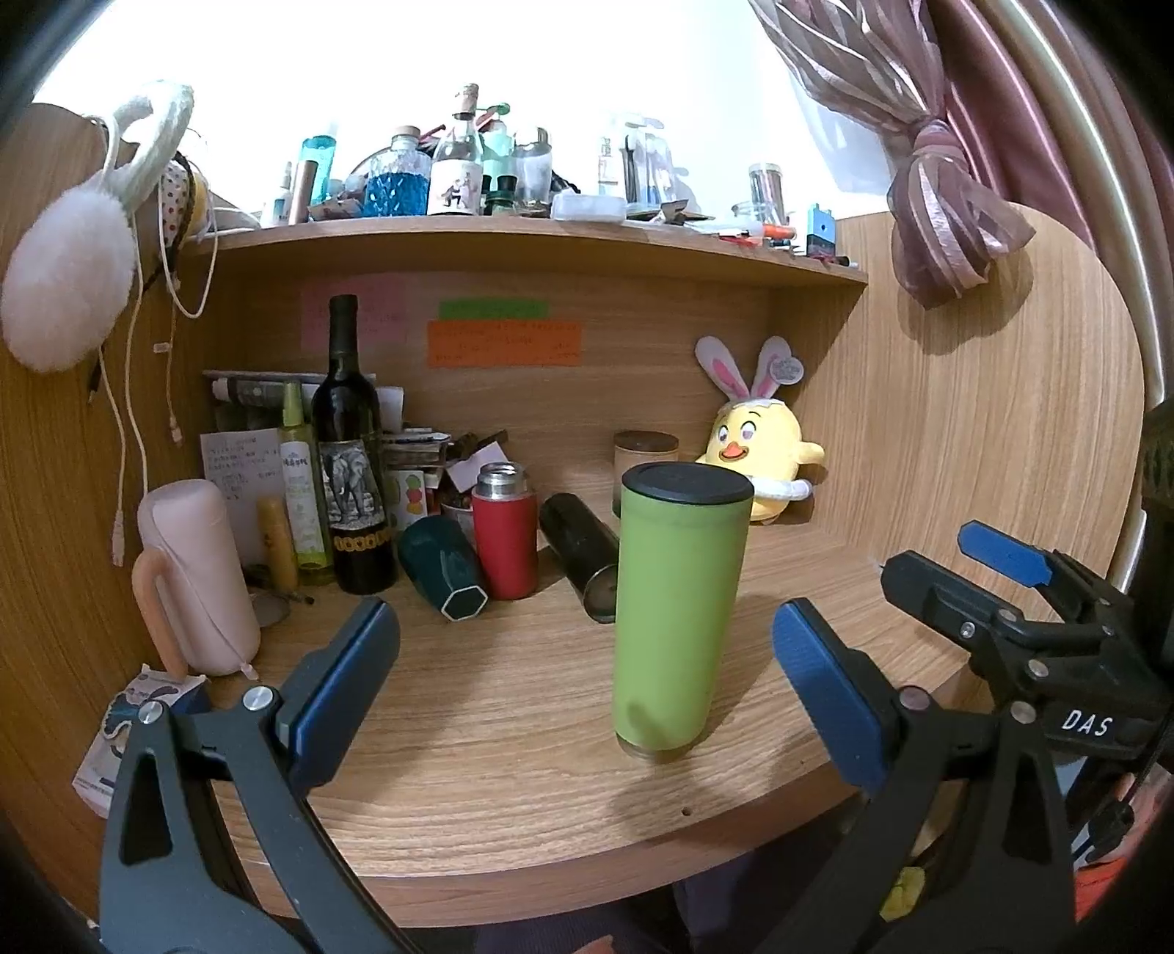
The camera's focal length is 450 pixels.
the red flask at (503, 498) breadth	5.8 centimeters
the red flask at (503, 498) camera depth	39.7 centimeters
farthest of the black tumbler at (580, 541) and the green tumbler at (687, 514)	the black tumbler
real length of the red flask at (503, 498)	13.2 centimeters
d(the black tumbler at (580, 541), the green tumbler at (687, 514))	25.7 centimeters
